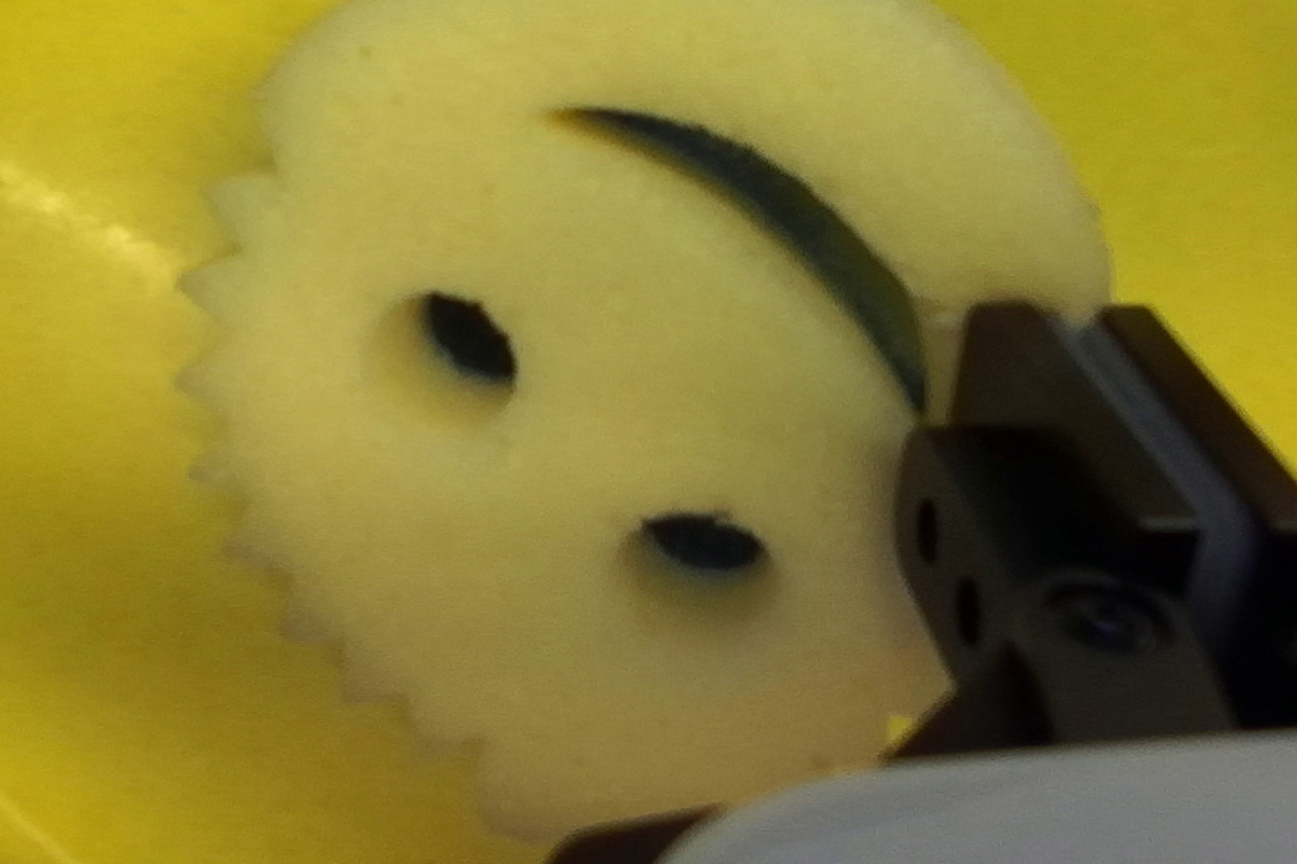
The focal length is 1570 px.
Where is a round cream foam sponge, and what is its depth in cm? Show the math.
Location: (606, 310)
Endpoints: (342, 658), (949, 19)
Apparent size = √((949 - 342)² + (658 - 19)²) = 881 px
Real size ≈ 9.9 cm
Distance from the camera = focal length · real size / apparent size = 1570 · 9.9 / 881 = 17.6 cm
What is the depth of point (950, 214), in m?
0.15
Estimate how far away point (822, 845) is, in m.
0.07
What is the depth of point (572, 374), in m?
0.17
